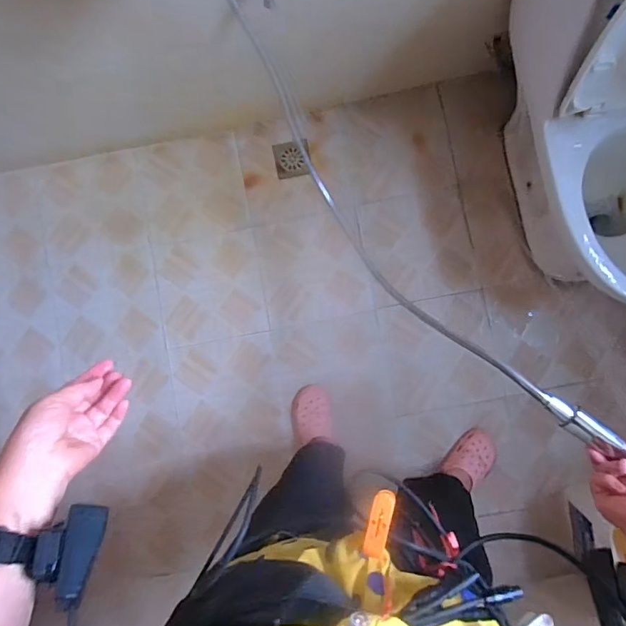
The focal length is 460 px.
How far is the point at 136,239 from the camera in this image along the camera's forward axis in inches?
52.03

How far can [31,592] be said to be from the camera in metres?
0.375

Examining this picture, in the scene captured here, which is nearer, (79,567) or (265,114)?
(79,567)

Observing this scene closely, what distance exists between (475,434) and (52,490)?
106.1 cm

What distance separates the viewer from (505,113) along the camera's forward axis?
4.024 ft

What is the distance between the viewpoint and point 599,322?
1270mm

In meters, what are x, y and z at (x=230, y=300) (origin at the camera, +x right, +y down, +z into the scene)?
(-0.237, -0.039, 1.327)

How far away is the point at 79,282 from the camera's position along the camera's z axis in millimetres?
1355

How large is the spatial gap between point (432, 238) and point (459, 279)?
13.9cm

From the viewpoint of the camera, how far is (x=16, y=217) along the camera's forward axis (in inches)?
56.73

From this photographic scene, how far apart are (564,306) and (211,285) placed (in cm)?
102.0

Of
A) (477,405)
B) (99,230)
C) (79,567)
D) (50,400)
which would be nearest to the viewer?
(79,567)

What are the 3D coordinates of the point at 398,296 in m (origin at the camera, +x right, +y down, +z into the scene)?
(0.240, -0.047, 1.260)

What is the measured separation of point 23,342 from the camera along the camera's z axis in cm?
135.4

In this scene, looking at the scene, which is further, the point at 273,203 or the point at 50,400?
the point at 273,203

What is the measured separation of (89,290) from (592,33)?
4.392ft

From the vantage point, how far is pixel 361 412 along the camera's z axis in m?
1.259

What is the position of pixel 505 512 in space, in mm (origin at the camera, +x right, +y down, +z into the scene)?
(492, 505, 1168)

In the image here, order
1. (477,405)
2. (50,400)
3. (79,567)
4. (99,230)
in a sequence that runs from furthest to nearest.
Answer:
(99,230)
(477,405)
(50,400)
(79,567)

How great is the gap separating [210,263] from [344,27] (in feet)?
2.459

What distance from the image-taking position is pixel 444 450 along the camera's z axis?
123.7 cm

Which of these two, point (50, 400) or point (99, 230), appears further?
point (99, 230)

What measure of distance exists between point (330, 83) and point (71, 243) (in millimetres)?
893
